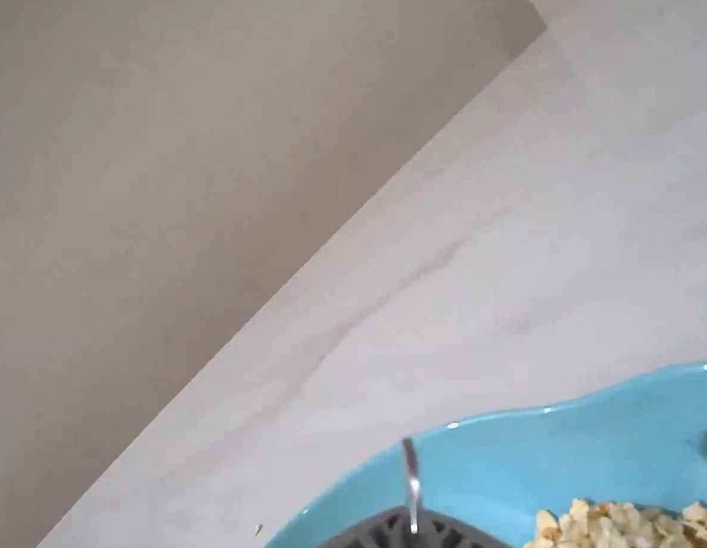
The surface at (139, 408) is at a depth of 33.8in.
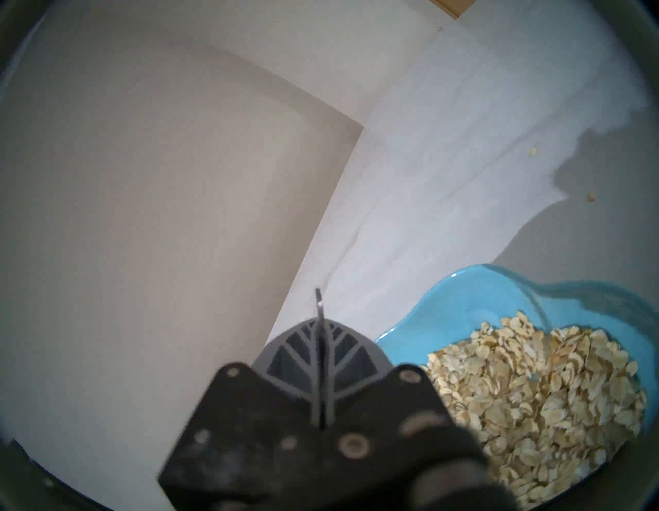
The cereal at (527, 396) is at a depth of 4.0in.
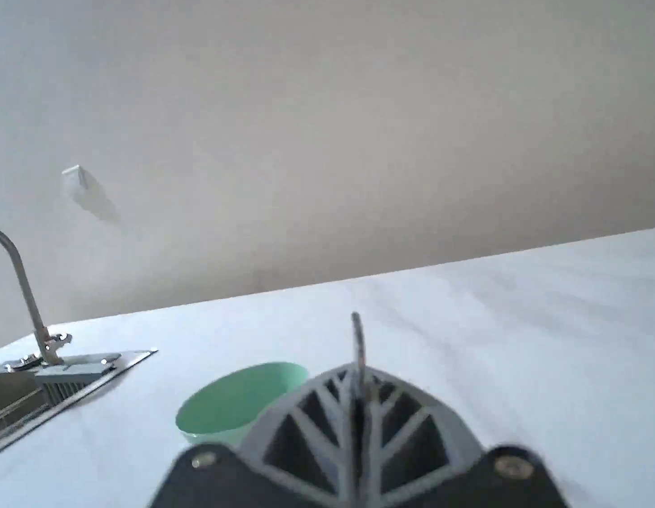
The green bowl at (227, 406) is at a depth of 15.7in.
